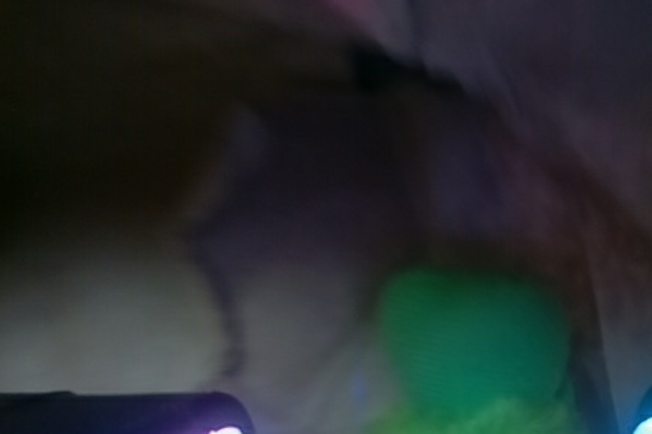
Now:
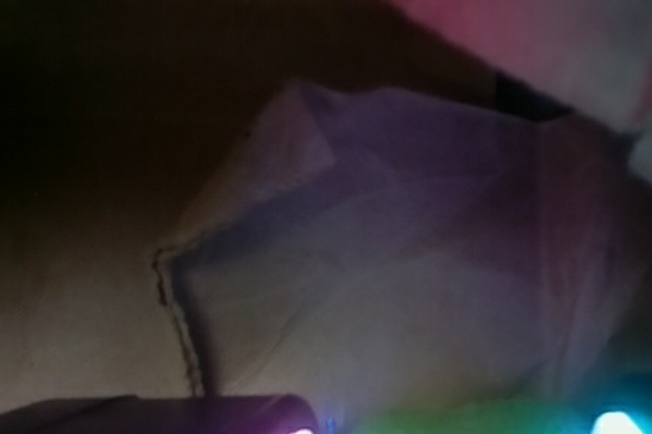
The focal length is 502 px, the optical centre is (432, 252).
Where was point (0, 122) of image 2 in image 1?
out of view
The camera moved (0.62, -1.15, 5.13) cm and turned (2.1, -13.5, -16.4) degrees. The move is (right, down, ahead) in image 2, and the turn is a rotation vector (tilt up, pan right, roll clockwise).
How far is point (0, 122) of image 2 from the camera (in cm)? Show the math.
Match in image 1: out of view, so can't triangulate
Depth by eye ≈ 7.8 cm
